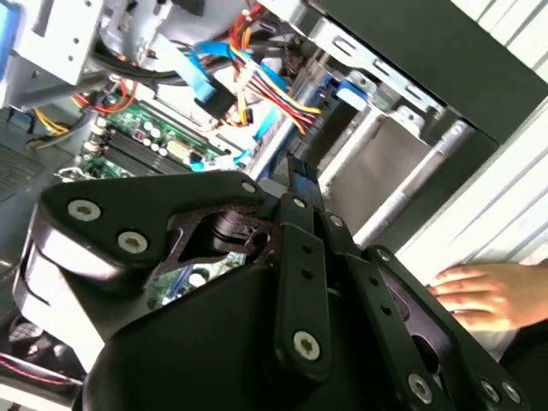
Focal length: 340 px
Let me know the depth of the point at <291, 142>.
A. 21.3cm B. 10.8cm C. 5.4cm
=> A
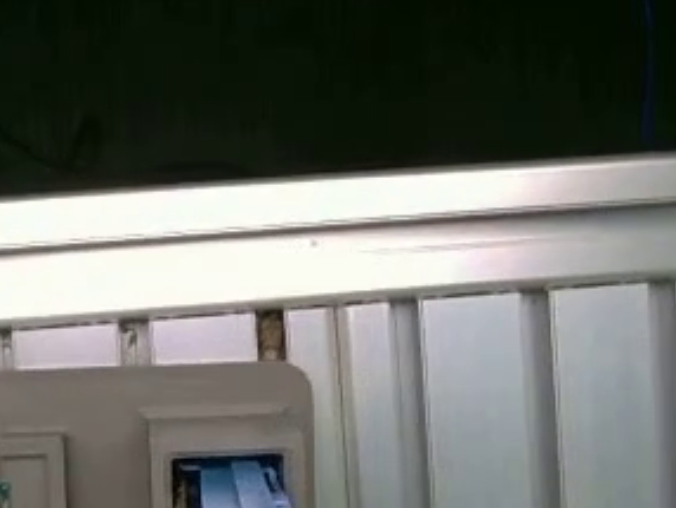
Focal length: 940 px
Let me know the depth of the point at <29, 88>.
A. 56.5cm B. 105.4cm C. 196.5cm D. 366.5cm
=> B
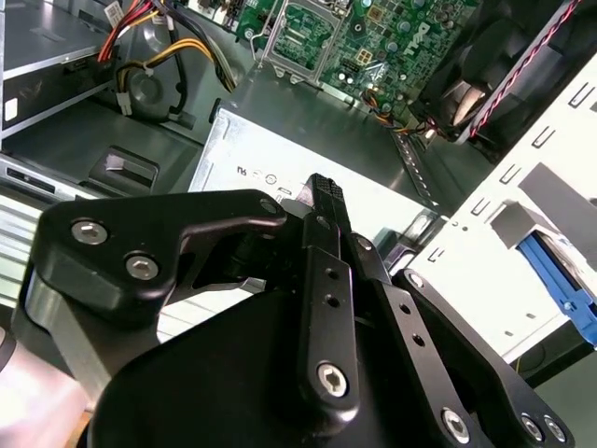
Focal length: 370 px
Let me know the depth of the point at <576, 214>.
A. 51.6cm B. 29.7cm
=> B
